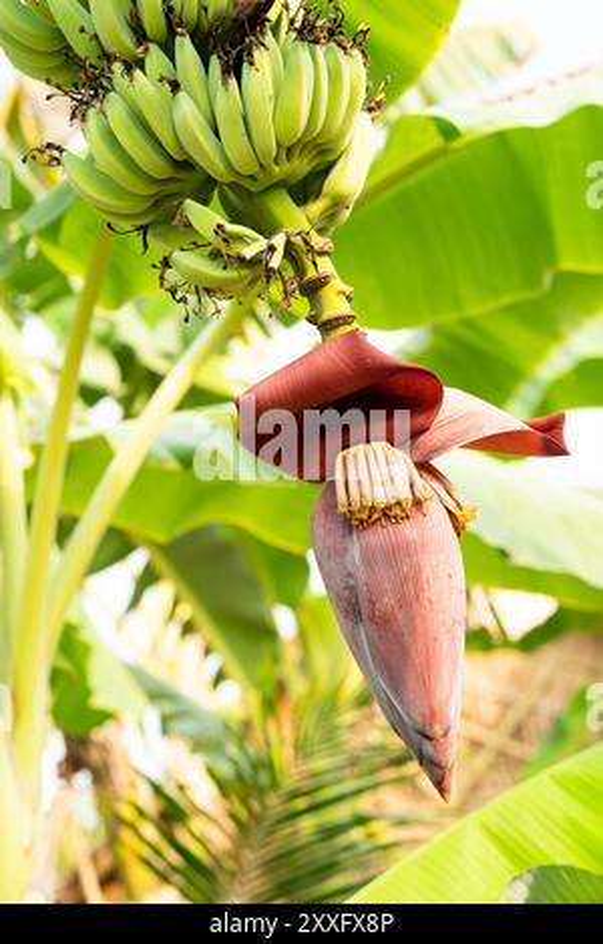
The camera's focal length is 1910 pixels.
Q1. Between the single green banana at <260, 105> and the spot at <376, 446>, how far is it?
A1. 0.29 m

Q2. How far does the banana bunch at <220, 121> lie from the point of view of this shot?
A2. 1.44 m

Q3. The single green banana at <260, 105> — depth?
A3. 1.44 m

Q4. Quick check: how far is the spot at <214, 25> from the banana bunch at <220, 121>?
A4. 0.09 m

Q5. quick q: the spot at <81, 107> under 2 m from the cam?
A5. yes

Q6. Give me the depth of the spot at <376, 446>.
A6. 1.33 m

